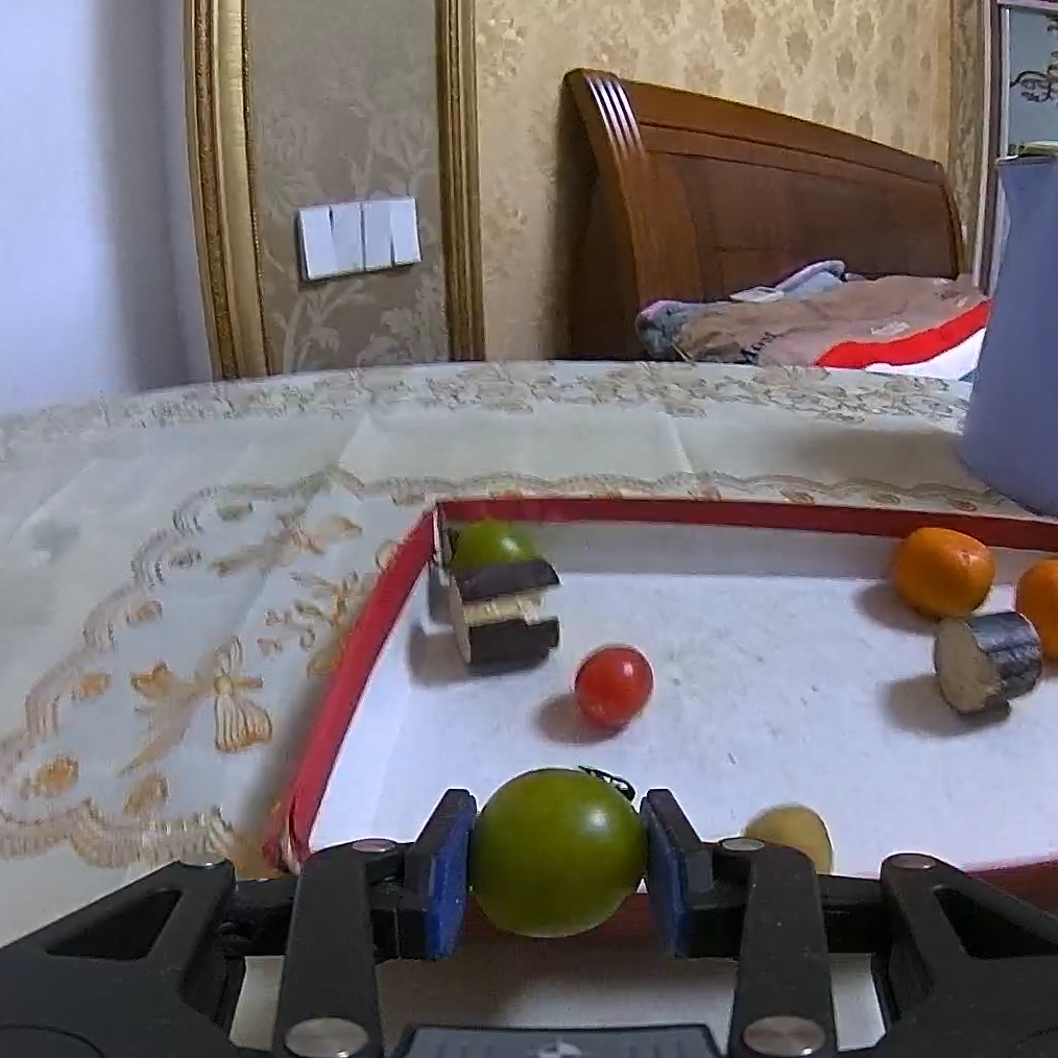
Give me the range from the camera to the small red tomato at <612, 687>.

~249 mm.

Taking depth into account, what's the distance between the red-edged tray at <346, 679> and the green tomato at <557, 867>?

~122 mm.

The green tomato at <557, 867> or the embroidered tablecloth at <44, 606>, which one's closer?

The green tomato.

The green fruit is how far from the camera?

~300 mm.

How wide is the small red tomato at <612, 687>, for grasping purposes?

~29 mm.

